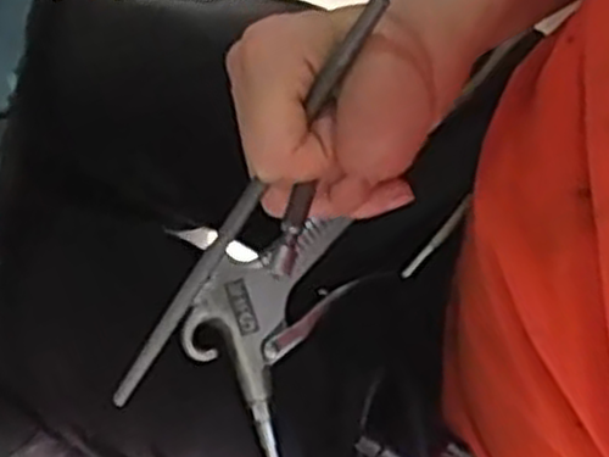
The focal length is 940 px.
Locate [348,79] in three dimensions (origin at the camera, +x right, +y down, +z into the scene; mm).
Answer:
(14, -48, 306)

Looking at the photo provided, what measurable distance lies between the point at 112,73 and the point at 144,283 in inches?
4.71

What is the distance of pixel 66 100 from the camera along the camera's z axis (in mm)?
512

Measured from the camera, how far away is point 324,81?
312mm

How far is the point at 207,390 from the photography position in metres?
0.46

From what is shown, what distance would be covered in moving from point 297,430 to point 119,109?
0.20 metres

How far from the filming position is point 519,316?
1.187ft

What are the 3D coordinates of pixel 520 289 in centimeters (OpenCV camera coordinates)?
(7.9, 2.2, 36.2)

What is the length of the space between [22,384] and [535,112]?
0.29 m

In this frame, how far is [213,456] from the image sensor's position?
0.47 metres

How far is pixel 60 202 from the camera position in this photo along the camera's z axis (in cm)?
51.1

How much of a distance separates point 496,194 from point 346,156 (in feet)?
0.33

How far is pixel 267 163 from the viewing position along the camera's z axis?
0.31 meters

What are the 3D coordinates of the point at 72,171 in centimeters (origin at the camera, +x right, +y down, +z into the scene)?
(-13.1, -3.2, 51.6)

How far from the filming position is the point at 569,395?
1.135 ft

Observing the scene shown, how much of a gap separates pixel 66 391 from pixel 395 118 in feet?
0.88

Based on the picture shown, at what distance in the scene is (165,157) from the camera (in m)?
0.54

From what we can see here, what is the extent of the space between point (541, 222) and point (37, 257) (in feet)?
0.90
